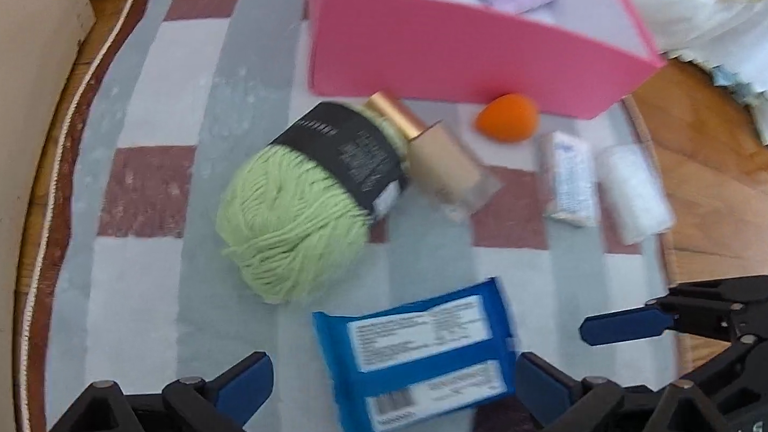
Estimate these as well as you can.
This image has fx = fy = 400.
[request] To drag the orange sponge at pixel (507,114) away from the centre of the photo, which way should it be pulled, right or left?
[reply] right
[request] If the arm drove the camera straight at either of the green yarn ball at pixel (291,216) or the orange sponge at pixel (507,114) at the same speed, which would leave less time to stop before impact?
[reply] the green yarn ball
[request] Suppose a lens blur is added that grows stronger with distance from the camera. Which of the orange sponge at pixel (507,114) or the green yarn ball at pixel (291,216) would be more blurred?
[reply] the orange sponge
